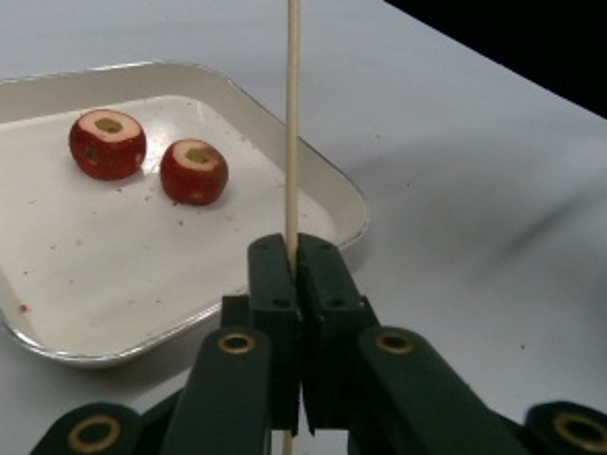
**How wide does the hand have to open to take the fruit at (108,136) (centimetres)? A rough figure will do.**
3 cm

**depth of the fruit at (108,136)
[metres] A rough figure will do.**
0.18 m

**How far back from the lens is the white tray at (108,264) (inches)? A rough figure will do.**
6 in

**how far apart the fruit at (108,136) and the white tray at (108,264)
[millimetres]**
54 mm

